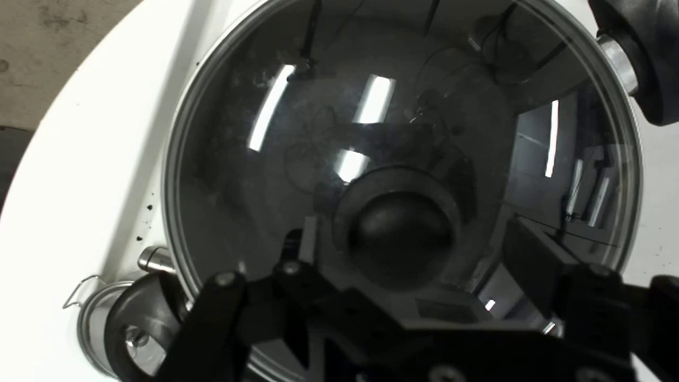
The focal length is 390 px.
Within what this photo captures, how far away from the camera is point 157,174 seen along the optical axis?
0.332 meters

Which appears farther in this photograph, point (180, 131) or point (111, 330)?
point (111, 330)

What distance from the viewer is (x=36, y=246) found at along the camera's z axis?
33.8 cm

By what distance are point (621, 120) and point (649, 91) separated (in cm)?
3.0

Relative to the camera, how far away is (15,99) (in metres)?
1.222

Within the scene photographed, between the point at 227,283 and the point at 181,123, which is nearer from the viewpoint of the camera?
the point at 227,283

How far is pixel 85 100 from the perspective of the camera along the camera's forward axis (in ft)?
1.049

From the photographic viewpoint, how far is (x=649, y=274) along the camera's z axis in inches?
13.14

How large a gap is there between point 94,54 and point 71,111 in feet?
0.166

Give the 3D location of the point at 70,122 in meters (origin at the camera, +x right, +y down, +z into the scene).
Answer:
(-0.224, -0.059, 0.324)

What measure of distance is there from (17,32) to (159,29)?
49.37 inches

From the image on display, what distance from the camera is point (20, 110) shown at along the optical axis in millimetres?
1228

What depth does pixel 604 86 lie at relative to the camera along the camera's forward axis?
181 mm

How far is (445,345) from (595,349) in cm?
3.0

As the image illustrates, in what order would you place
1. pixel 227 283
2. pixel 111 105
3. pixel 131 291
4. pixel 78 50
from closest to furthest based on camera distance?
pixel 227 283
pixel 131 291
pixel 111 105
pixel 78 50

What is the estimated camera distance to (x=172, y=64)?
0.311m

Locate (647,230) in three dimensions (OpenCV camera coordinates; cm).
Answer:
(25.7, 3.2, 32.6)

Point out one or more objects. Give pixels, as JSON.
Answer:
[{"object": "lid", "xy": [318, 175]}]
